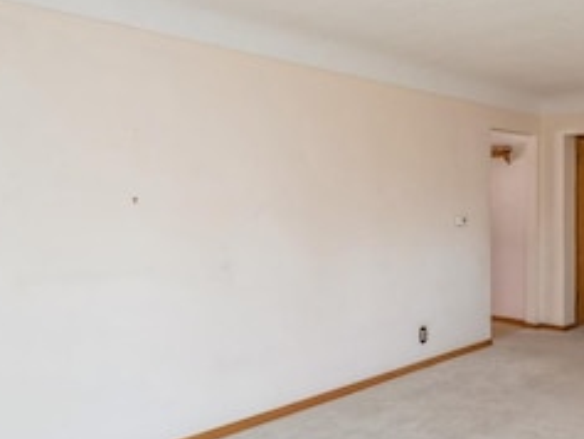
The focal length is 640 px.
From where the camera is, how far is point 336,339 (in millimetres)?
4680

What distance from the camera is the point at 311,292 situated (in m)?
4.53

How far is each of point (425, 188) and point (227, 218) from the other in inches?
71.6

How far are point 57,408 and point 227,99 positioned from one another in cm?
179

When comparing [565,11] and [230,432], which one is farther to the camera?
[230,432]

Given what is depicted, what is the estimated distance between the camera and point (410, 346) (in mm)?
5169

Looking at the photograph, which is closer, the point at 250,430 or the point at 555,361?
the point at 250,430

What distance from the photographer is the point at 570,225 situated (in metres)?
6.12

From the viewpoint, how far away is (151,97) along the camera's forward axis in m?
3.77

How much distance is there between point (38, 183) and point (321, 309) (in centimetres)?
194

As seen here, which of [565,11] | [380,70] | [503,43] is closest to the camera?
[565,11]

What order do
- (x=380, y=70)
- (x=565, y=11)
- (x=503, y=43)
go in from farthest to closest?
(x=380, y=70) → (x=503, y=43) → (x=565, y=11)

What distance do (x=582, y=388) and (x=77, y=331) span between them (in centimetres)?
320

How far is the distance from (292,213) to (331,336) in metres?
0.93

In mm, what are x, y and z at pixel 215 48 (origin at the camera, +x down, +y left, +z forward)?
(-1028, 412, 3974)

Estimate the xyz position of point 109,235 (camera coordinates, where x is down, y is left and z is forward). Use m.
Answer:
(0.05, 0.86, 3.70)

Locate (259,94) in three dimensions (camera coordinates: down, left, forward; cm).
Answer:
(-80, 17, 418)

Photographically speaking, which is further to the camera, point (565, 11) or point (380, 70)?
point (380, 70)

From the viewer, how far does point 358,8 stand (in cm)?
355

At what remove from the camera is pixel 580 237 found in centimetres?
626

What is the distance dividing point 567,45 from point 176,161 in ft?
8.47

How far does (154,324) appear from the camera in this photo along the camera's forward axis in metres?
3.88

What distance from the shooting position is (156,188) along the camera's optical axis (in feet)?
12.6
